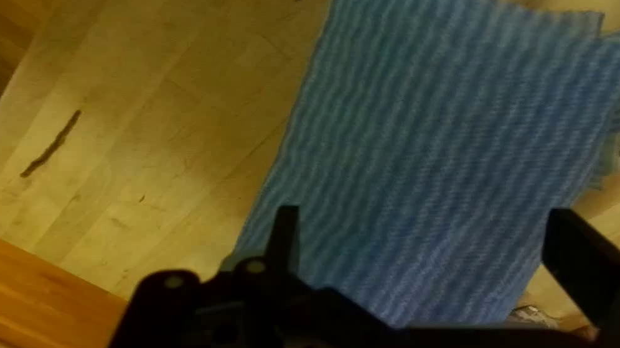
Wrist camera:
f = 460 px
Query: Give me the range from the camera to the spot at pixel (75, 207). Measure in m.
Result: 0.351
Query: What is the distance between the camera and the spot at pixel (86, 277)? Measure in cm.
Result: 40.1
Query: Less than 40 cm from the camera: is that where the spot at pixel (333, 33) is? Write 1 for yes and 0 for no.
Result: 1
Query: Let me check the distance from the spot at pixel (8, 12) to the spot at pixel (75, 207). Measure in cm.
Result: 116.7
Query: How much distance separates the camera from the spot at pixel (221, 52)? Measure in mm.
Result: 265
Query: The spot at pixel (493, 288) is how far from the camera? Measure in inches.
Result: 6.5
